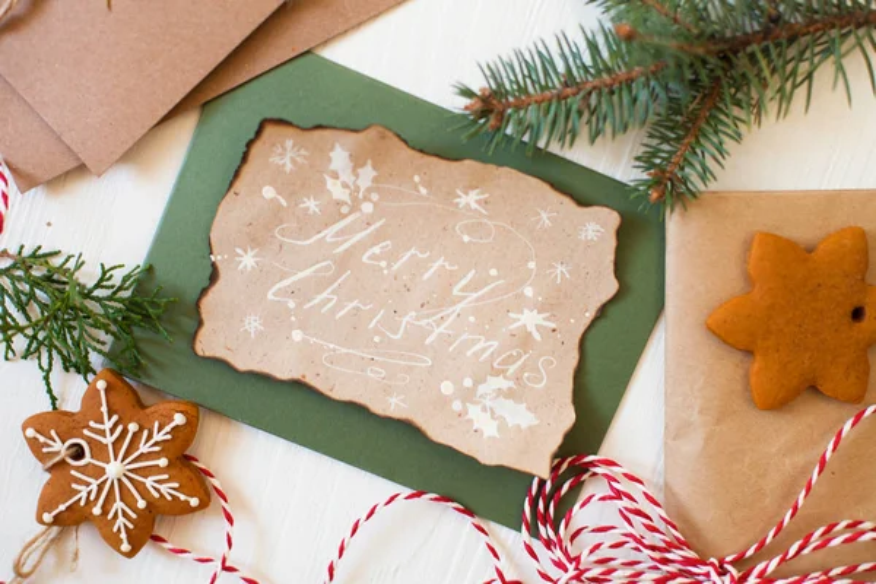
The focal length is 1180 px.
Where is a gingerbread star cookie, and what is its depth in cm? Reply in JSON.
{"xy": [117, 463], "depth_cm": 42.5}
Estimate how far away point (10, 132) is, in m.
0.43
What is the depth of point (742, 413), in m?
0.43
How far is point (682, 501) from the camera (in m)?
0.43
